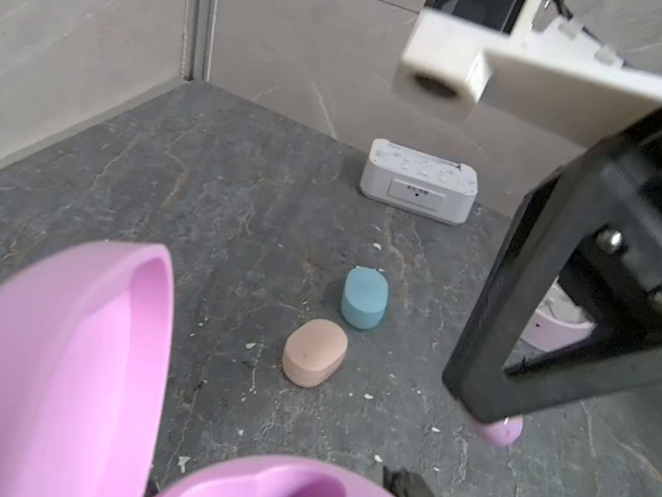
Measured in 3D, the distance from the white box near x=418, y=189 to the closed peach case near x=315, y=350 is 294 mm.
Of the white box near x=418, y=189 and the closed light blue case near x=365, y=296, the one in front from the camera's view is the closed light blue case.
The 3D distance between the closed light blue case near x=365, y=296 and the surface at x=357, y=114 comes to 397 mm.
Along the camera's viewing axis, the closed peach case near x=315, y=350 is 434 mm out.
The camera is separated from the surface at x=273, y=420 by 405 mm.
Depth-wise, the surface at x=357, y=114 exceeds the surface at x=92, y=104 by 132 mm.
